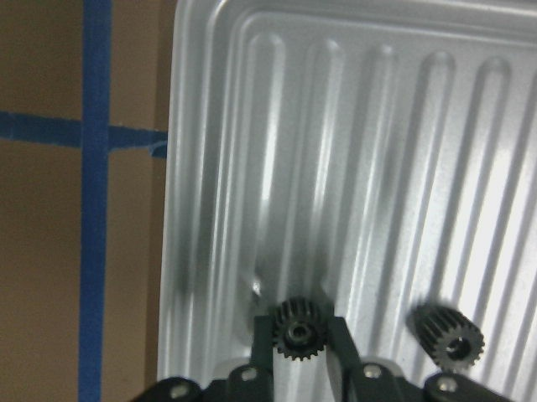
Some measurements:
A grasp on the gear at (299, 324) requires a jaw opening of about 19mm.
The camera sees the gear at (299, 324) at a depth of 147mm.
